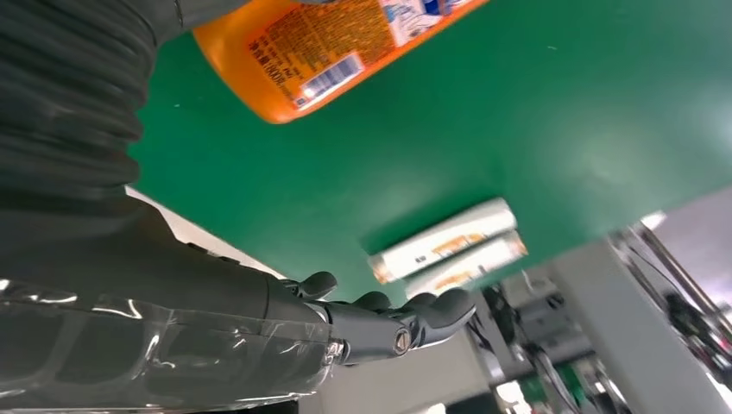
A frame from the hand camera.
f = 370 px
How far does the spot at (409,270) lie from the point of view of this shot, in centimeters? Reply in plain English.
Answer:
46.7 centimetres from the camera.
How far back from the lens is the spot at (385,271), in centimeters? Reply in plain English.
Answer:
Somewhere near 46.3 centimetres.
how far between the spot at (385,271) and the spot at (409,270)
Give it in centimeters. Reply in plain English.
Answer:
Close to 3.1 centimetres.
